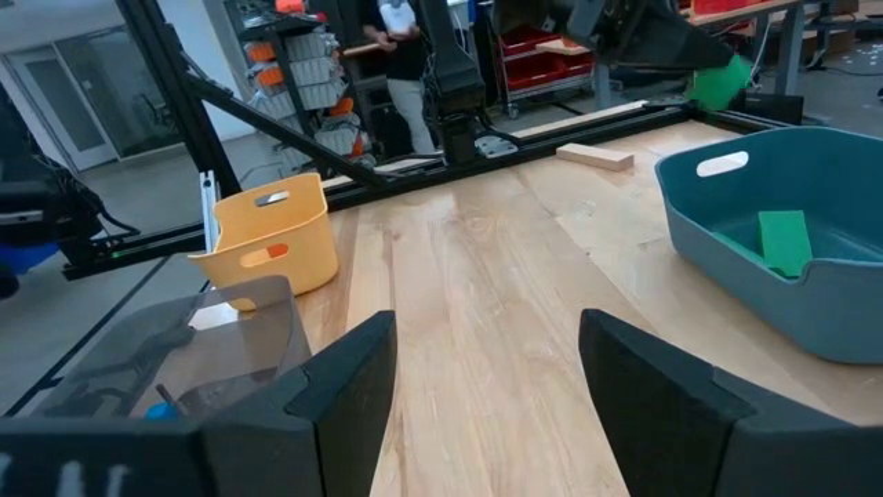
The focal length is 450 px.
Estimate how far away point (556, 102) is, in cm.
411.9
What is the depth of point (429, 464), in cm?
25.9
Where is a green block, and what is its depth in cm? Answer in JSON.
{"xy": [782, 222], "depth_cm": 35.1}
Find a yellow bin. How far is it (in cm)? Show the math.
Pixel: (278, 235)
Edges: (194, 260), (330, 226)
Size in pixels = √((330 - 194)² + (260 - 226)²) = 140 px
Real size ≈ 13.2 cm
Depth = focal length × real size / size in pixels = 450 × 13.2 / 140 = 42.4 cm
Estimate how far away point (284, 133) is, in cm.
62.4
